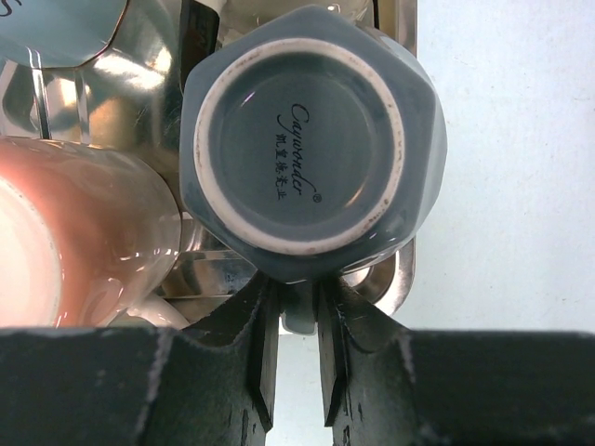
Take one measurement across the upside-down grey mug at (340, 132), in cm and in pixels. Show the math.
Real size ≈ 6.3 cm
Opposite edges: (187, 209), (434, 86)
Apparent size = √((434 − 187)² + (209 − 86)²) = 276 px
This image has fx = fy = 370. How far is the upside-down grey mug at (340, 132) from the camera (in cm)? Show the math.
Distance = focal length × real size / apparent size = 370 × 6.3 / 276 = 8.4 cm
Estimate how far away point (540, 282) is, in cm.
20.6
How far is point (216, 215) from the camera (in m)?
0.082
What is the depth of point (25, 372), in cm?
3.2
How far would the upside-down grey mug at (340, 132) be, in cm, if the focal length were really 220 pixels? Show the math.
Distance = focal length × real size / apparent size = 220 × 6.3 / 276 = 5.0 cm
